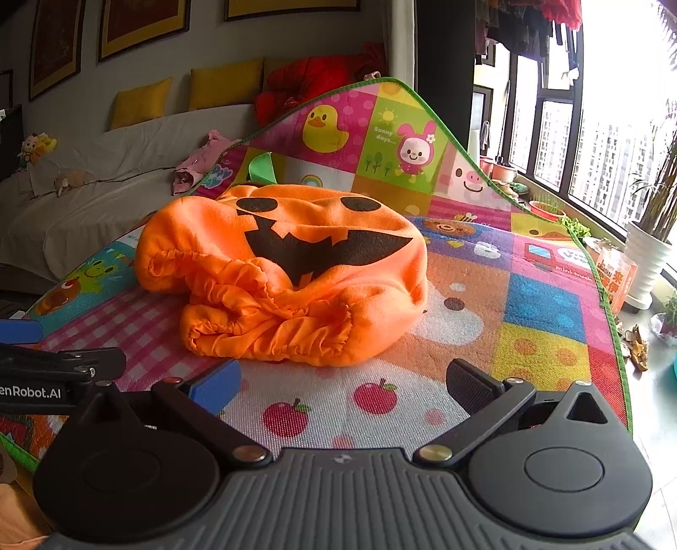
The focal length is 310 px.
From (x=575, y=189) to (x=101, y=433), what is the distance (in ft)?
10.435

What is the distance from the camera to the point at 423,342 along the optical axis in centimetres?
26.1

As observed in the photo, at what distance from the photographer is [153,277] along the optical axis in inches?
9.25

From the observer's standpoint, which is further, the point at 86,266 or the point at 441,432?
the point at 86,266

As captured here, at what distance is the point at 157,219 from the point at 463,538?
0.295 m

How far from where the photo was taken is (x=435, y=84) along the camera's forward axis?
1.017 m

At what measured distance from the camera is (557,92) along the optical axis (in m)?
2.083

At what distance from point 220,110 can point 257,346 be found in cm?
141.5

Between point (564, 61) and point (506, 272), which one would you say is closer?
point (506, 272)

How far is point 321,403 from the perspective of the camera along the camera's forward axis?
0.207 meters

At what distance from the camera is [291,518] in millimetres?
39

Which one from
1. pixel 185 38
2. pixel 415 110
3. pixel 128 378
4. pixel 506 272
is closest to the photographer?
pixel 128 378

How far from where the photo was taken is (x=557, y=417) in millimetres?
61

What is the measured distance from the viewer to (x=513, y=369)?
0.744ft

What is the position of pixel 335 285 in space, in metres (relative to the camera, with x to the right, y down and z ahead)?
(-0.006, 0.002, 0.255)

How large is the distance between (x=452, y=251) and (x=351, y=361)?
0.235m

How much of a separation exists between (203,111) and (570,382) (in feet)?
5.320

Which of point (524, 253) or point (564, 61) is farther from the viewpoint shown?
point (564, 61)

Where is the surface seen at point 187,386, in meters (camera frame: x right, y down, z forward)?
(-0.050, 0.033, 0.089)

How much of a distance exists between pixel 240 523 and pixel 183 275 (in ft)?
0.797

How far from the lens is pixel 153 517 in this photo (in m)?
0.033

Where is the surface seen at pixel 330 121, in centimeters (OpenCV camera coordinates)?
(-3.0, -38.4, 67.4)

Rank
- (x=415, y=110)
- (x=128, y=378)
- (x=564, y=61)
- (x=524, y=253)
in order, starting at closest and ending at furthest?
(x=128, y=378)
(x=524, y=253)
(x=415, y=110)
(x=564, y=61)
